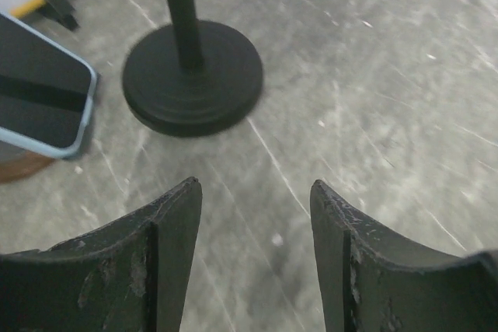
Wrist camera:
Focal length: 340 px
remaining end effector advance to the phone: 7.3 cm
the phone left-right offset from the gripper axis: 14.6 cm to the left
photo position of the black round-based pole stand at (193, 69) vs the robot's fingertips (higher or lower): Higher
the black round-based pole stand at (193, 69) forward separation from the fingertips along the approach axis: 12.9 cm
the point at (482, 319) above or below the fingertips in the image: Below
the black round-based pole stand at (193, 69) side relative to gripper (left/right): Left
